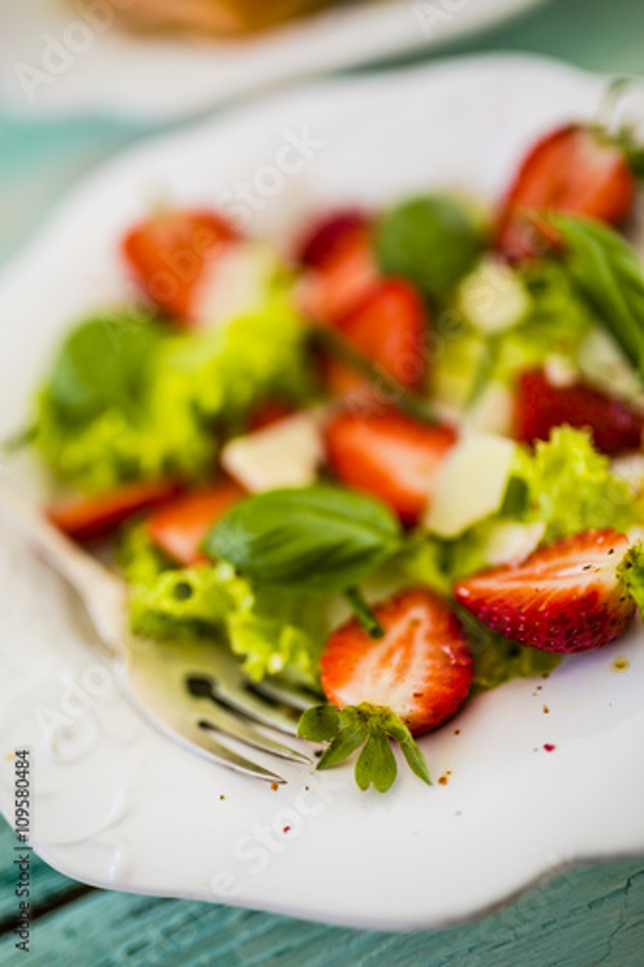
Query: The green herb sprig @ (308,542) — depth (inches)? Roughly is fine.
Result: Roughly 14 in.
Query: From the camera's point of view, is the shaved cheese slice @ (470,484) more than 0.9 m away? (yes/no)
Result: No.
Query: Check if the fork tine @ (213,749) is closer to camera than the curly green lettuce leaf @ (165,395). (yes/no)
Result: Yes.
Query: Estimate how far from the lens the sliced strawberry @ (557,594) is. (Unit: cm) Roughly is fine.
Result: I'd estimate 33 cm.
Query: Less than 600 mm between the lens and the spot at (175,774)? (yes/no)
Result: Yes.
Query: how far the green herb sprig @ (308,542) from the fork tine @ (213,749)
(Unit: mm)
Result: About 53 mm.
